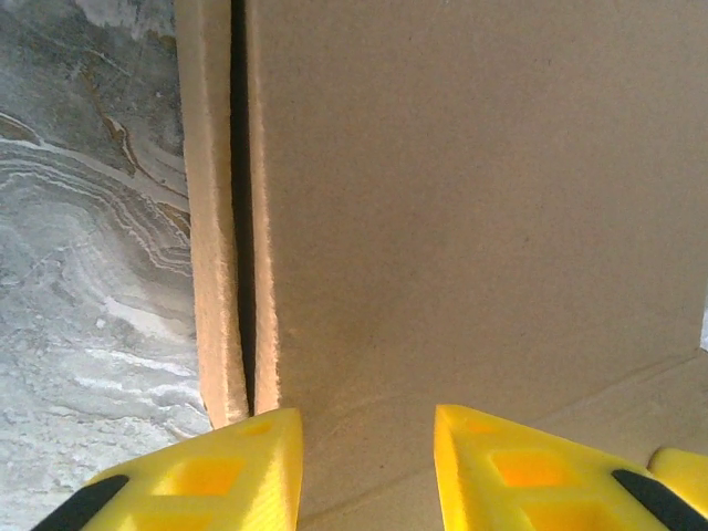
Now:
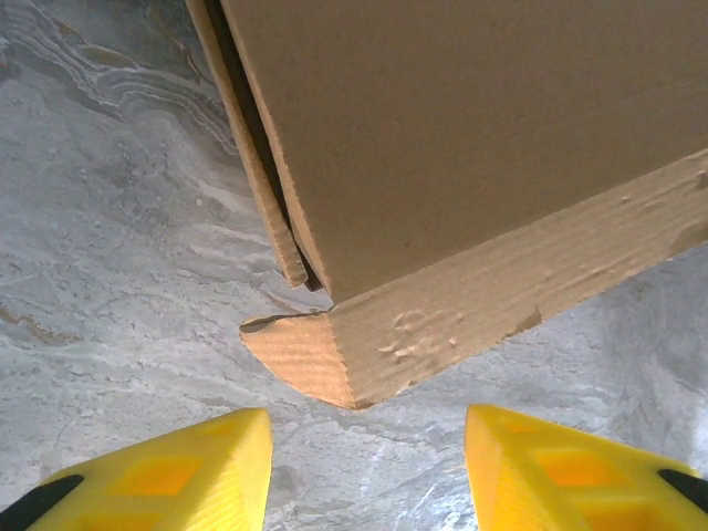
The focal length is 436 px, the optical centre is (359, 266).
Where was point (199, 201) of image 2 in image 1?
[101, 323]
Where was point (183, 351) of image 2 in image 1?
[33, 507]
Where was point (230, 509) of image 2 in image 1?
on the gripper
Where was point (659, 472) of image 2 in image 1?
on the gripper
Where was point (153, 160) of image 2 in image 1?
[40, 268]
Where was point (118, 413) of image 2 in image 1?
out of view
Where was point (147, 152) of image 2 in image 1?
[33, 256]
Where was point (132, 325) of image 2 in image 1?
out of view
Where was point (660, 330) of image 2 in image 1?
hidden
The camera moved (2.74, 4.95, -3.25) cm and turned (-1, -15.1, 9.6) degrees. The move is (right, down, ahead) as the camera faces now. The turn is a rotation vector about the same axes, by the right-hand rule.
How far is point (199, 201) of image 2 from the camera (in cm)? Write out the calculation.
Match in image 1: (101, 323)
Lens distortion: small
Corrected for the turn = (101, 323) rotated by (1, 15.1, -9.6) degrees = (249, 338)
Shift in y = 338 - 201 = 137 px
Pixels from centre = 338 - 266 = 72 px
Depth = (focal length * move down - pixels from centre * move ahead) / shift = (436 * 4.95 - 72 * (-3.25)) / 137 = (2158.2 - (-234)) / 137 = 2392.2 / 137 = 17.5 cm
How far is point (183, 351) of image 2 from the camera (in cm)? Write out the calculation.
Match in image 1: (33, 507)
Lens distortion: small
Corrected for the turn = (33, 507) rotated by (1, 15.1, -9.6) degrees = (223, 502)
Shift in y = 502 - 351 = 151 px
Pixels from centre = 502 - 266 = 236 px
Depth = (focal length * move down - pixels from centre * move ahead) / shift = (436 * 4.95 - 236 * (-3.25)) / 151 = (2158.2 - (-767)) / 151 = 2925.2 / 151 = 19.4 cm
